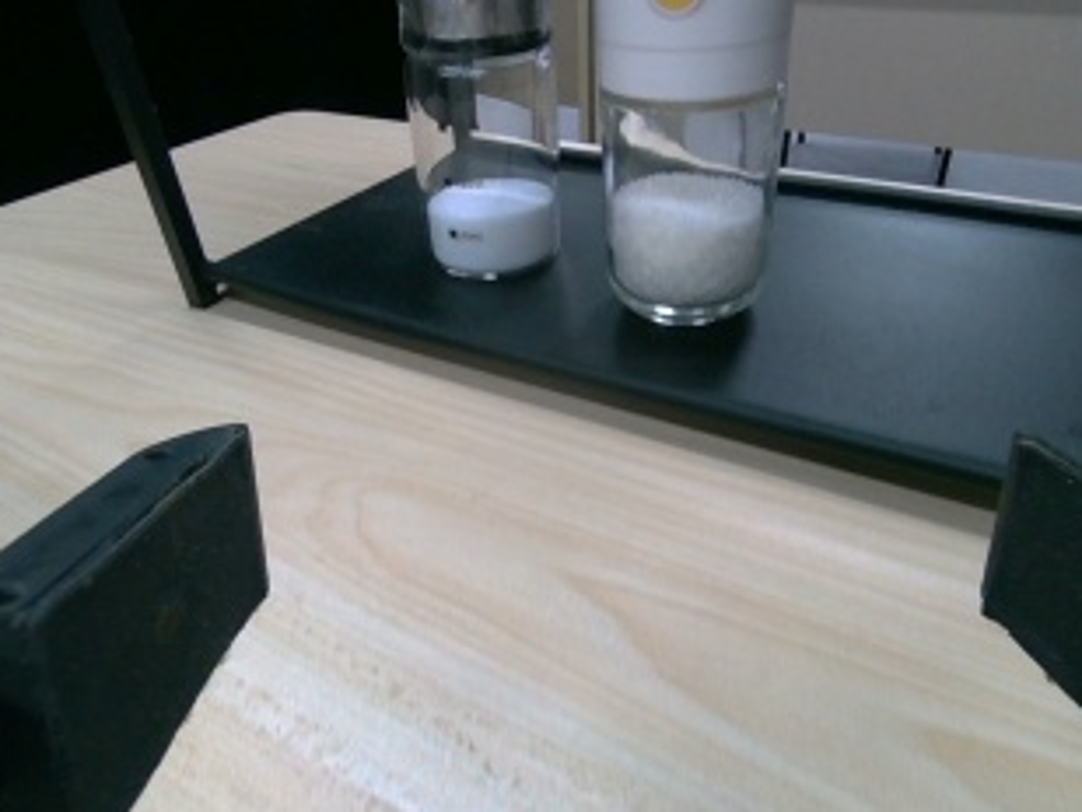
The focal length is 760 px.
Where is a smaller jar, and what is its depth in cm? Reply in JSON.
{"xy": [474, 22], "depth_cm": 26.1}
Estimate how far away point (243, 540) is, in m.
0.080
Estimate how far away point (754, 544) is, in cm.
20.3
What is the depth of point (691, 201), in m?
0.245
